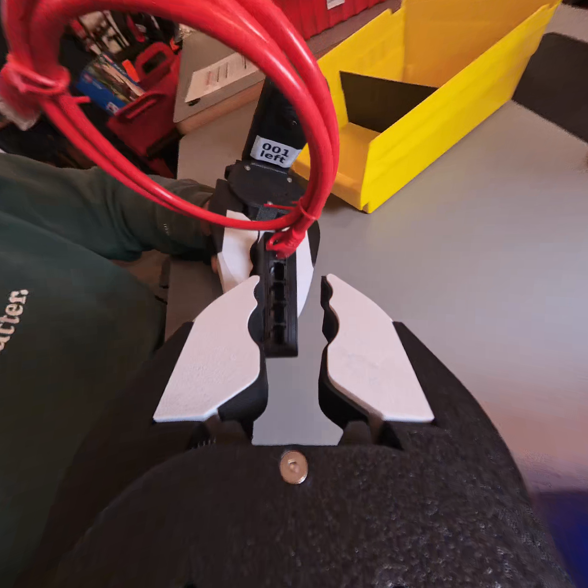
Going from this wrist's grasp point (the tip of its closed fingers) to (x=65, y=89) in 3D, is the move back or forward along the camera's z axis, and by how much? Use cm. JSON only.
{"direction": "back", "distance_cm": 5.8}

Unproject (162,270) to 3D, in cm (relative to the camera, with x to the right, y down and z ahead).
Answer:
(-26.7, -4.7, 50.2)

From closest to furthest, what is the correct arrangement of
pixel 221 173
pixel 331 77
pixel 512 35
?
1. pixel 512 35
2. pixel 331 77
3. pixel 221 173

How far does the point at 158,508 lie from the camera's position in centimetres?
4.4

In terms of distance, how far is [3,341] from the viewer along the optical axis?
21.7 cm

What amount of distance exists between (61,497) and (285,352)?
117 millimetres

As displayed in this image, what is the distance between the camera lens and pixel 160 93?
77.8 centimetres

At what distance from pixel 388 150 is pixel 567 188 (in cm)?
19.4

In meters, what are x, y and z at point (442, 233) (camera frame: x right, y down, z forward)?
(0.169, -0.069, 0.280)

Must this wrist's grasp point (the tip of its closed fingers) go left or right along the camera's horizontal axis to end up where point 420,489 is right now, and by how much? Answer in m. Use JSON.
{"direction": "right", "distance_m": 0.024}

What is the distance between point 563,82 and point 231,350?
1.807 ft

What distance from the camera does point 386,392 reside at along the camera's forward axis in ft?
0.223

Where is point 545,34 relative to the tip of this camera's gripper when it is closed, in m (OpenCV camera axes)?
(0.399, -0.403, 0.247)

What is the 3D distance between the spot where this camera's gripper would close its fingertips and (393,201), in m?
0.249

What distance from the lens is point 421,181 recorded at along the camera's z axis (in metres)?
0.326

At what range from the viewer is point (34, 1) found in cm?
6.5

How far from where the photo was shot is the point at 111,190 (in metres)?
0.349

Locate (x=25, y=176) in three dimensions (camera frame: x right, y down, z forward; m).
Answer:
(-0.323, -0.141, 0.297)

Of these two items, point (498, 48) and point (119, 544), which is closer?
point (119, 544)

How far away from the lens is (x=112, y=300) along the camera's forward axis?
1.031ft

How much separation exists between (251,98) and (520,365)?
73.0 cm

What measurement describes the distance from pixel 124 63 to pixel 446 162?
224.3 centimetres

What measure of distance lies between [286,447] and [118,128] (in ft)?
3.761

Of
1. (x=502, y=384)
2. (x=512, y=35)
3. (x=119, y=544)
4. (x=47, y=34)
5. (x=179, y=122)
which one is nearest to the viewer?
(x=119, y=544)

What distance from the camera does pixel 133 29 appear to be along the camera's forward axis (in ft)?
10.274

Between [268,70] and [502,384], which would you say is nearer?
[268,70]

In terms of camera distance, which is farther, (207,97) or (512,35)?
(207,97)
